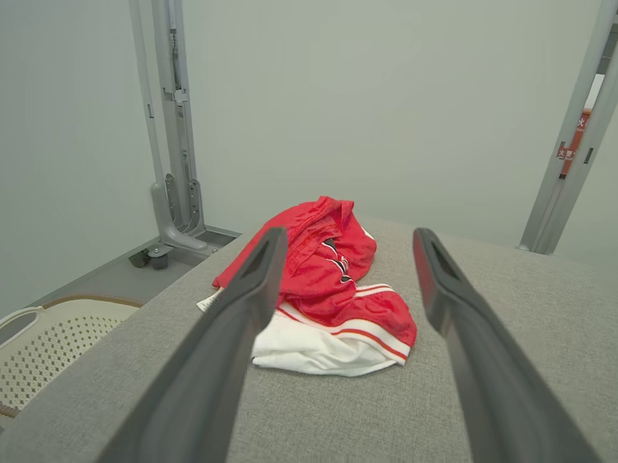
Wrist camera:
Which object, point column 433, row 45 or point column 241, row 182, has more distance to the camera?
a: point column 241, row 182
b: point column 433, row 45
a
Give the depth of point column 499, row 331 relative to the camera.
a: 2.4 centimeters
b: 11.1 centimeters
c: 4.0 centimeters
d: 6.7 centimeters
d
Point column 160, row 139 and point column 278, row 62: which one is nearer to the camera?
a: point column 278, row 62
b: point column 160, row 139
a
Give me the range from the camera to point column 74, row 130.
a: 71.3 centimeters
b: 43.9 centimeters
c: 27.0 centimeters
a
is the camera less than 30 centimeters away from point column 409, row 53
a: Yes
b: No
b
